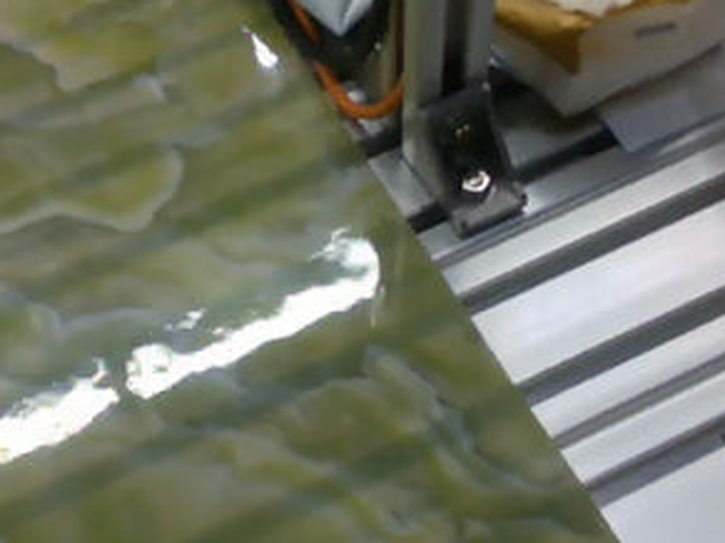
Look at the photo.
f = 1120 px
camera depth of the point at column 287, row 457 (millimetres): 372
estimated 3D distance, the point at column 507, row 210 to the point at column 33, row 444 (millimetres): 189
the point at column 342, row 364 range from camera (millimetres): 391
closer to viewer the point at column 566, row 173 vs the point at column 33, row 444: point at column 33, row 444
